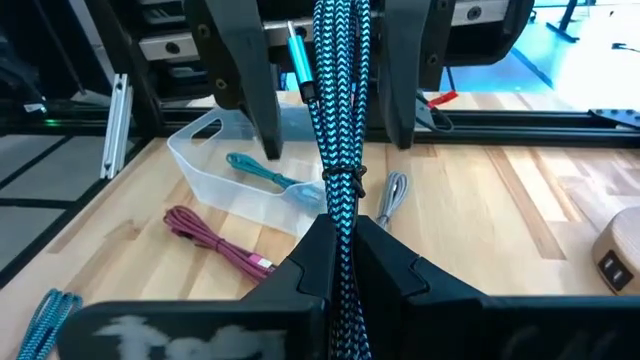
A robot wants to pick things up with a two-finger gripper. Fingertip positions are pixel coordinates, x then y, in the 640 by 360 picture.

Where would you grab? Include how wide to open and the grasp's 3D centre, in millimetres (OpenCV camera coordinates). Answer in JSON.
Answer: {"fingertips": [[202, 256], [228, 233]], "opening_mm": 36, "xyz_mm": [-106, 70, 337]}

